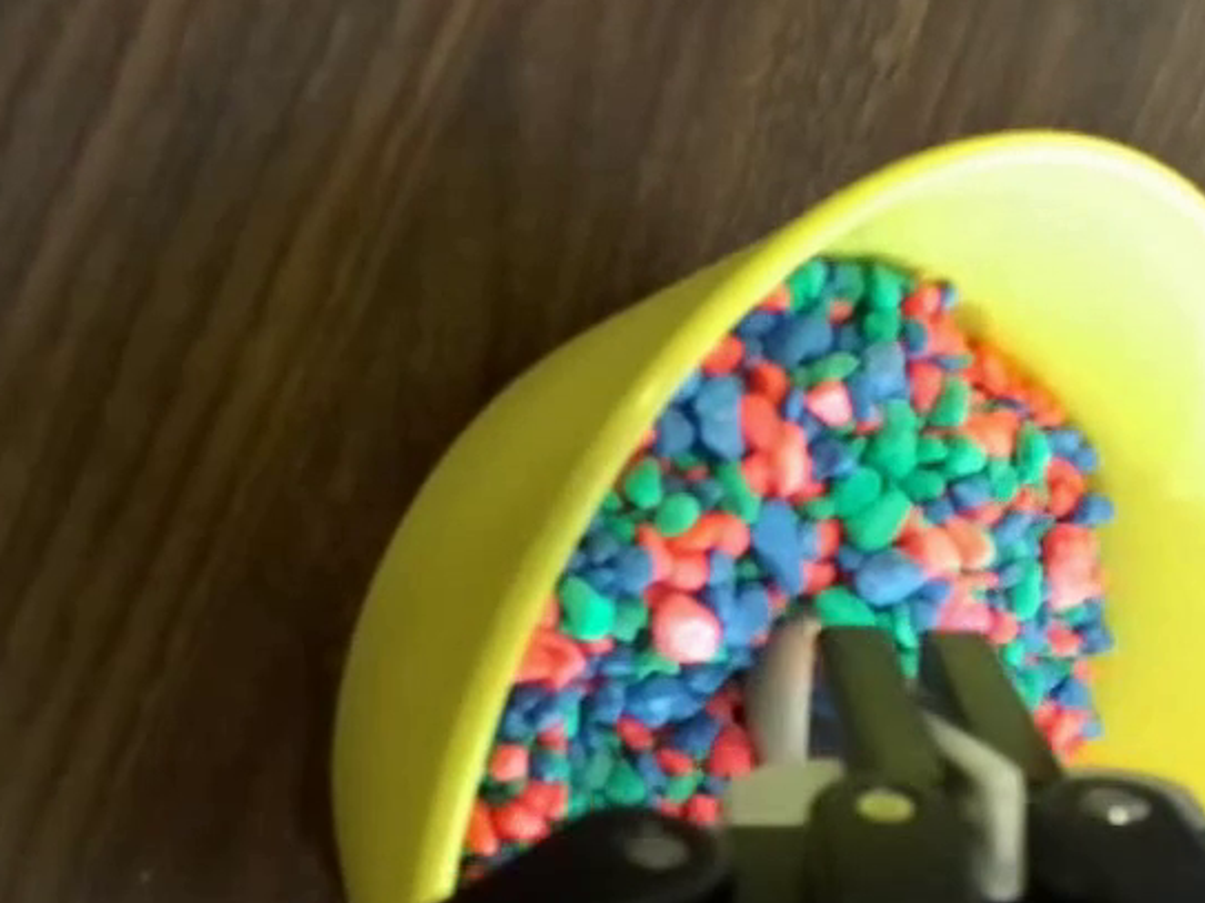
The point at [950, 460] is 4 cm above the table.
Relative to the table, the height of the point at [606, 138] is 0 cm.
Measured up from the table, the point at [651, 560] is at 4 cm.
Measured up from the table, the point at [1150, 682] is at 5 cm.
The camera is 18 cm above the table.
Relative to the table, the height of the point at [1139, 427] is 5 cm.
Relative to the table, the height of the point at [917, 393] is 4 cm.
